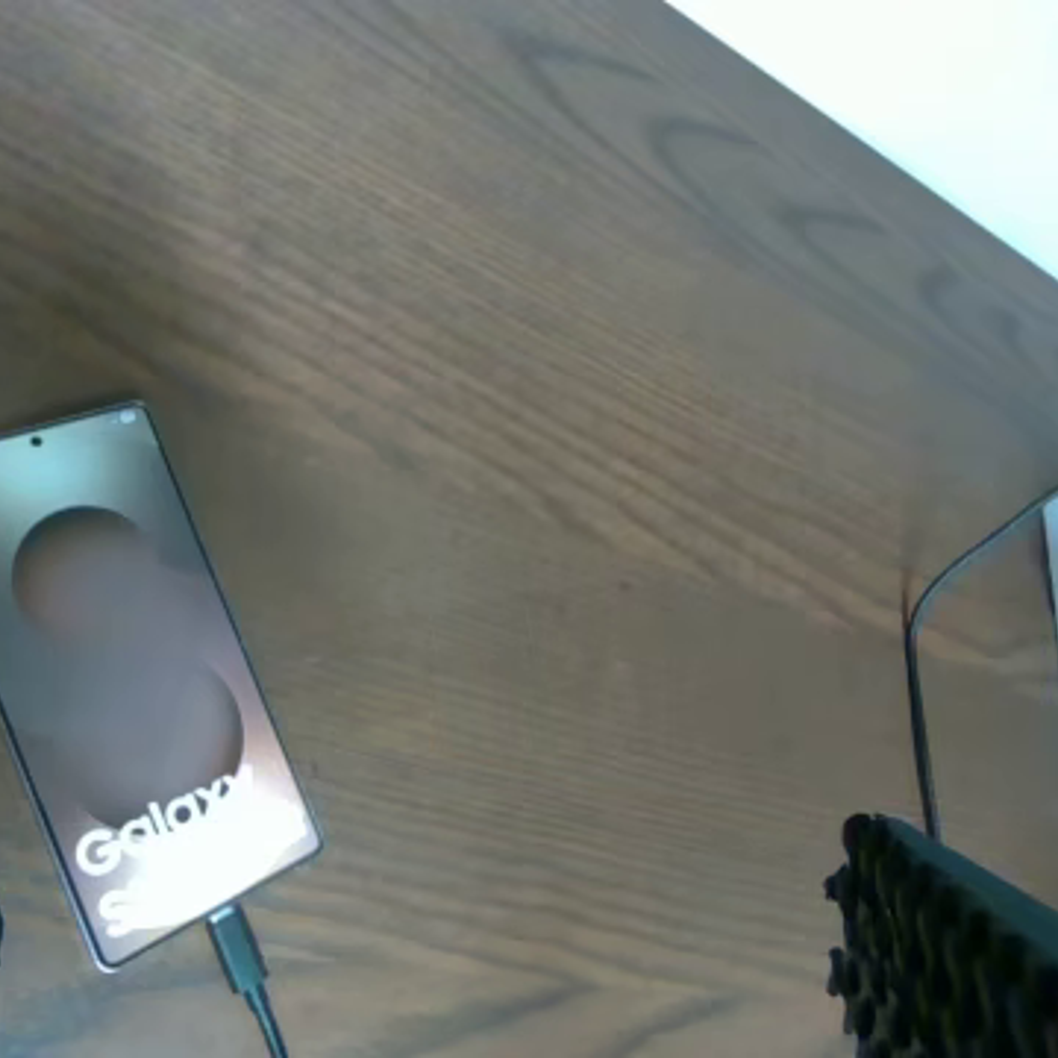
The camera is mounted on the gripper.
With x growing to the right, is centre_x minus the phone's x less than zero?
no
A person stands in front of the camera, facing it. Which of their hands, right or left, is nearer to the phone?
right
